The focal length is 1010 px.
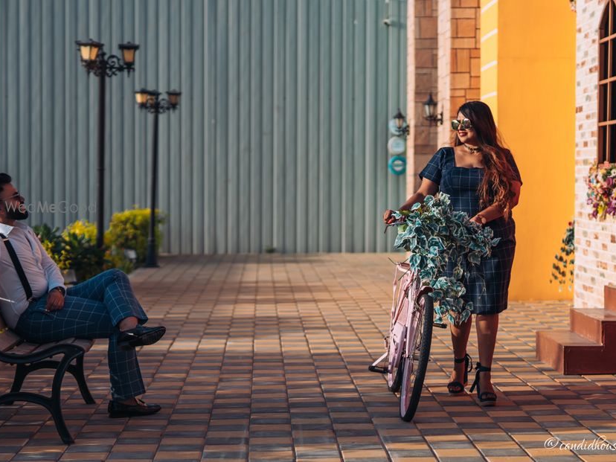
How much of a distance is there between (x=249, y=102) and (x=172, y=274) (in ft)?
20.6

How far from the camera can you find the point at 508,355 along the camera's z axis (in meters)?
7.34

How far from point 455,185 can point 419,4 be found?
415 inches

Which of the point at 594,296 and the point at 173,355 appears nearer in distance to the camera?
the point at 173,355

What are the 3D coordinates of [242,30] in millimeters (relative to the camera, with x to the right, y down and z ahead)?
(-1348, -4098, 20623)

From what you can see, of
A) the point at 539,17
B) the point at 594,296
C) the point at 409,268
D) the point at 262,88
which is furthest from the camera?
the point at 262,88

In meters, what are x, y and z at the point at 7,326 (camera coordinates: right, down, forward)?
(-1.57, 0.50, 5.28)

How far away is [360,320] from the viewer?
958cm

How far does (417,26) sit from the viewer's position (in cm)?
1590

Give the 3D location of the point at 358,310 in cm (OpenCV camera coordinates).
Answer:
(53, 82, 1041)

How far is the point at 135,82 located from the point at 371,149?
506 cm

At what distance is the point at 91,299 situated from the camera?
5441 millimetres

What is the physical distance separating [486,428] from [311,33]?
16500 mm

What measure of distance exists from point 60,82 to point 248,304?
37.0ft

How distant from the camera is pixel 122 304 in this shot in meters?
5.29

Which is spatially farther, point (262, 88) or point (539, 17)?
point (262, 88)

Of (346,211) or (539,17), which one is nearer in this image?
(539,17)

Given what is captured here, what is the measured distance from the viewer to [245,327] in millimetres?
9107

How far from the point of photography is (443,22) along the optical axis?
1341 cm

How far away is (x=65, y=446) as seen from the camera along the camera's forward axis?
475 centimetres

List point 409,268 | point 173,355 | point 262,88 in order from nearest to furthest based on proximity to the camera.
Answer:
point 409,268 < point 173,355 < point 262,88

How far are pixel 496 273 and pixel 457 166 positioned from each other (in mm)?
659

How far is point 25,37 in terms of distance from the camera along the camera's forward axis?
20.7m
